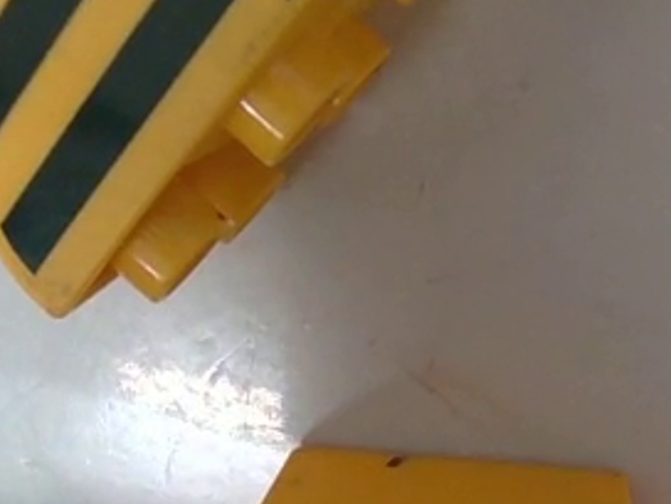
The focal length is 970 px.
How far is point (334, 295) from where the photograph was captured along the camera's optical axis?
0.346 feet

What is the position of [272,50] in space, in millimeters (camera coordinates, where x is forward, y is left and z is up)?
(68, 4, 14)

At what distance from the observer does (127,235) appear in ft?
0.246

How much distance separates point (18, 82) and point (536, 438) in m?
0.064

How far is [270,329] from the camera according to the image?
109 millimetres

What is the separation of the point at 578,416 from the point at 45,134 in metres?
0.062

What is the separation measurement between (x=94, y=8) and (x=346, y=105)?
0.031 m

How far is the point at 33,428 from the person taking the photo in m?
0.121

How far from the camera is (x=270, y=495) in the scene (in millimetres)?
103

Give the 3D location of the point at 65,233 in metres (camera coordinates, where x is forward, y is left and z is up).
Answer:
(0.075, 0.020, 0.001)

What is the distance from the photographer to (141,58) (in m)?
0.069

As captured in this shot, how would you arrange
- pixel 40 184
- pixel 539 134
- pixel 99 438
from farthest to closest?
pixel 99 438, pixel 539 134, pixel 40 184

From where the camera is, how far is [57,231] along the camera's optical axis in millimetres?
75

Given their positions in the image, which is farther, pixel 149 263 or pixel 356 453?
pixel 356 453

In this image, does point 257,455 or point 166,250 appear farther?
point 257,455

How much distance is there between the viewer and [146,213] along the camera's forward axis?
76mm

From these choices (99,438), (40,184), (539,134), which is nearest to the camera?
(40,184)

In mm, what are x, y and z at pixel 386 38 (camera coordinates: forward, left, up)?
(96, -5, 20)

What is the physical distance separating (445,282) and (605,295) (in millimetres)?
17

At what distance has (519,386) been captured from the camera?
0.103 metres

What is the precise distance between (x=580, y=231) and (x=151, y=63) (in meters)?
0.047

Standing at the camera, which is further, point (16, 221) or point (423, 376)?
point (423, 376)
